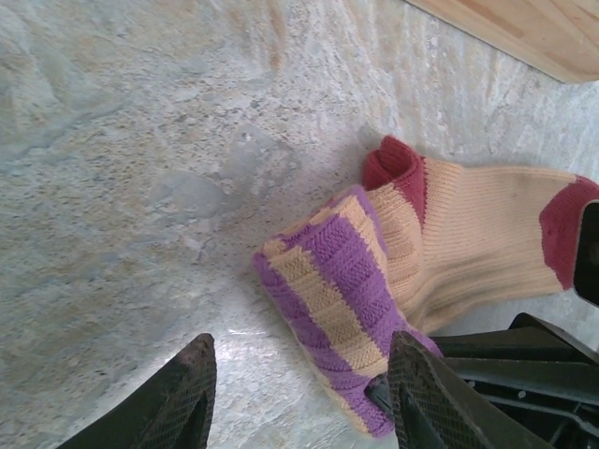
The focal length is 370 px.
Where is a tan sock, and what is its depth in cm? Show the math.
Location: (483, 234)
Endpoints: (454, 318), (484, 167)
Size in the image = sqrt((484 - 454)**2 + (318 - 167)**2) = 154 px
Real size ~ 7.9 cm
Depth = focal length * real size / size in the image = 370 * 7.9 / 154 = 19.0 cm
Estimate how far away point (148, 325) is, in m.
0.112
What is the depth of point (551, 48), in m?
0.192
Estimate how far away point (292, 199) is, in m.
0.137
